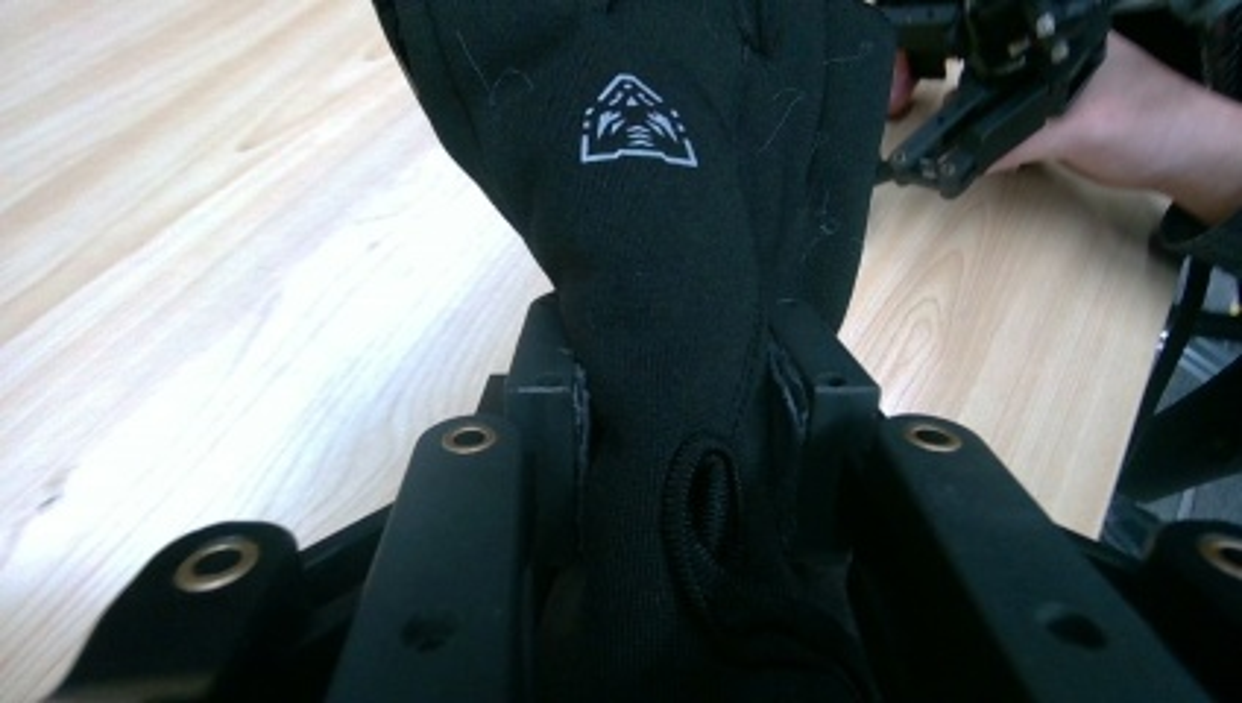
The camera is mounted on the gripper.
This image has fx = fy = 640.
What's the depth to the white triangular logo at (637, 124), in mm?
Approx. 95 millimetres
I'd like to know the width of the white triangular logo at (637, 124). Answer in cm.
Approx. 1.5 centimetres
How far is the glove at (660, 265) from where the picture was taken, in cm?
Approx. 8.9 centimetres
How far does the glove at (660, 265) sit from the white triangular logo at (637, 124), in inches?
Approx. 0.9 inches
